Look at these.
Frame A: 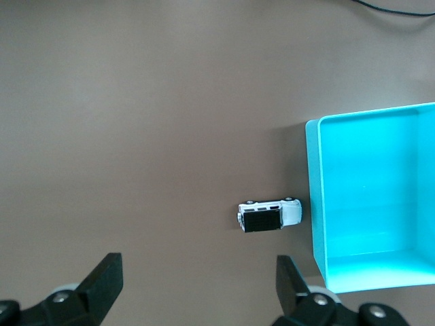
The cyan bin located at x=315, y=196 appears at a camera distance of 50 centimeters.
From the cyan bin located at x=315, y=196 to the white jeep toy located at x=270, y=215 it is 9 centimeters.
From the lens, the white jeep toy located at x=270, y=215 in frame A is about 51 centimeters away.
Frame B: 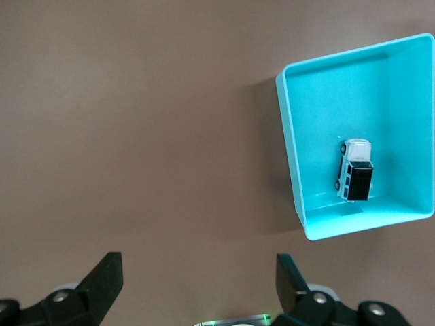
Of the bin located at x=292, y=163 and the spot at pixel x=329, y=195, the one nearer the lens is the bin located at x=292, y=163.
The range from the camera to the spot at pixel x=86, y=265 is 61 centimeters.
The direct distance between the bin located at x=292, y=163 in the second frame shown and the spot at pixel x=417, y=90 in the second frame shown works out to 25 centimeters.
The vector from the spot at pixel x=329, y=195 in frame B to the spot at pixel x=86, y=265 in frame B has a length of 58 centimeters.
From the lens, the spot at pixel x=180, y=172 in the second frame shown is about 56 centimeters away.
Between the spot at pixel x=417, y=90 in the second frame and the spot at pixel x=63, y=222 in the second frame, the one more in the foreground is the spot at pixel x=417, y=90 in the second frame.
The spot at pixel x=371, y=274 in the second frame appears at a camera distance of 63 centimeters.
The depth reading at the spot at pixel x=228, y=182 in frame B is 57 centimeters.
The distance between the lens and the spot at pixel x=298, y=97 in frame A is 51 centimeters.
